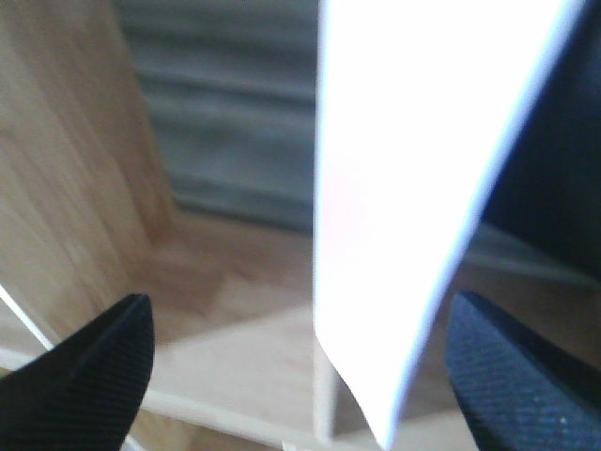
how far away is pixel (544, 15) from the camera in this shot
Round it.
3 in.

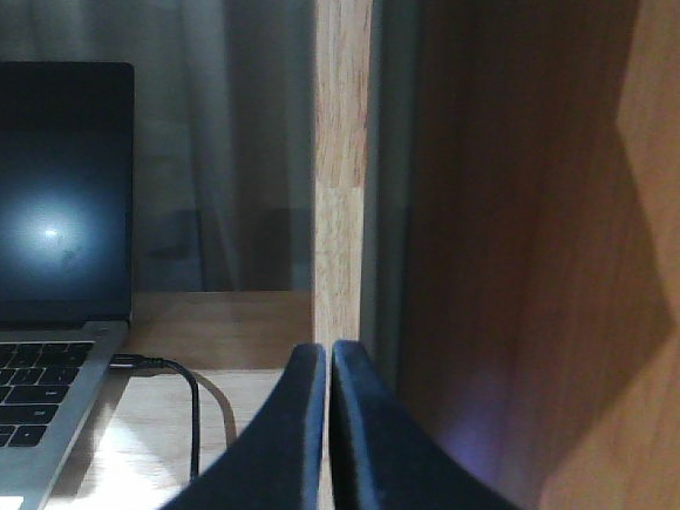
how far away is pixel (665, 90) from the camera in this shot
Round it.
12 in.

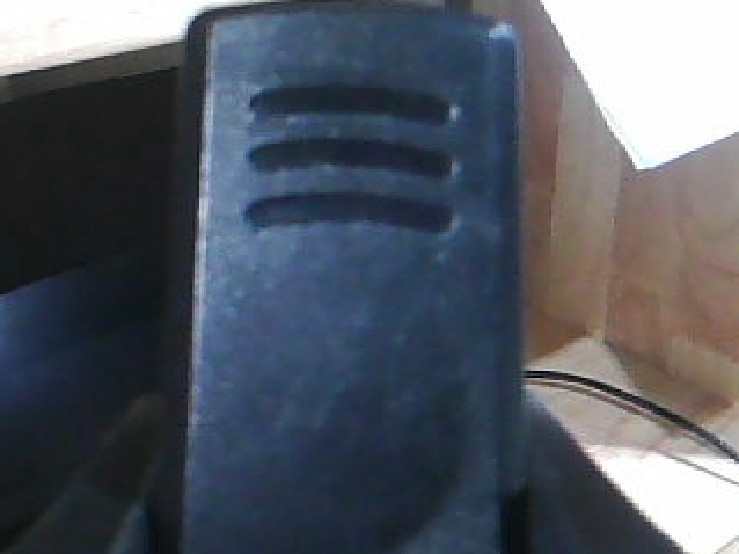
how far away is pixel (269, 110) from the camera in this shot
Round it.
4 in.

